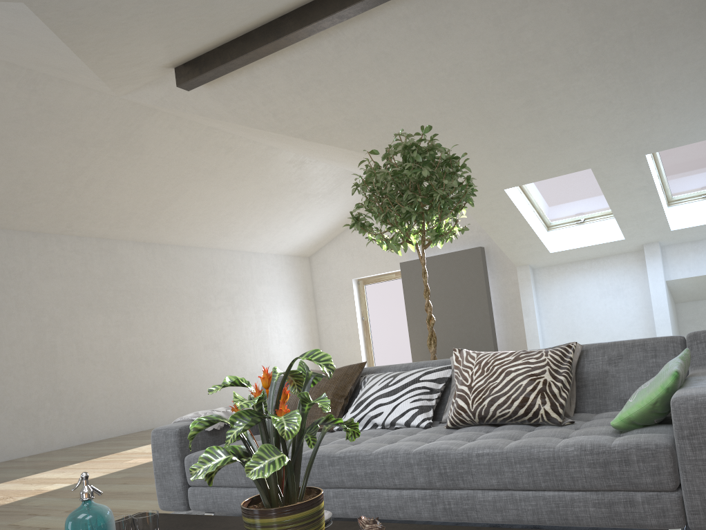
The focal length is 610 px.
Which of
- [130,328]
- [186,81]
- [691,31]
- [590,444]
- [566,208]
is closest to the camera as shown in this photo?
[590,444]

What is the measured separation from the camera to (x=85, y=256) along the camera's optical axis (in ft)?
28.5

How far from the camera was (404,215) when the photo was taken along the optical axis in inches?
134

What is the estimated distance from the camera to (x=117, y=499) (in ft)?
13.3

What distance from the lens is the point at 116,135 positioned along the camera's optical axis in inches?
284

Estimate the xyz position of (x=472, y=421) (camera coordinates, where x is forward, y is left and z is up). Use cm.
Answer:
(245, -49, -64)

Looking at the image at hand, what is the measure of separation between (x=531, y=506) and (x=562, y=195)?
6.86 metres

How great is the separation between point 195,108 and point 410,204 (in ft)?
13.2

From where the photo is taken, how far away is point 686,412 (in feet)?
5.54

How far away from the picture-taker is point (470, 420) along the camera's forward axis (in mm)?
2453

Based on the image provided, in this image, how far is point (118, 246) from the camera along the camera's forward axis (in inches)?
360

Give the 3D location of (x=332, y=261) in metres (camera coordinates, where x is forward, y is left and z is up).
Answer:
(12.54, 0.41, 0.06)

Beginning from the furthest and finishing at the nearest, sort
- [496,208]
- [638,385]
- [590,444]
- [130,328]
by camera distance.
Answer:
[130,328]
[496,208]
[638,385]
[590,444]

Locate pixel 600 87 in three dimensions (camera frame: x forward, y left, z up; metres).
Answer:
(5.81, -2.35, 1.68)

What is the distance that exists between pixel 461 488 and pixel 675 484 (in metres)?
0.69

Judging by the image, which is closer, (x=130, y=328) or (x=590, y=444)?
(x=590, y=444)

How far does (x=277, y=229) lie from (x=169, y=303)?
2.38 metres

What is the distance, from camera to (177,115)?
23.7ft

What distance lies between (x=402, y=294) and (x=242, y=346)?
319 cm

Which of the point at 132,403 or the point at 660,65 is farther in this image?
the point at 132,403

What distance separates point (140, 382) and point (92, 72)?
16.3 ft

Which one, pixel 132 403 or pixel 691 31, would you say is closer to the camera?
pixel 691 31

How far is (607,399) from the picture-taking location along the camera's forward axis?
2.46 metres
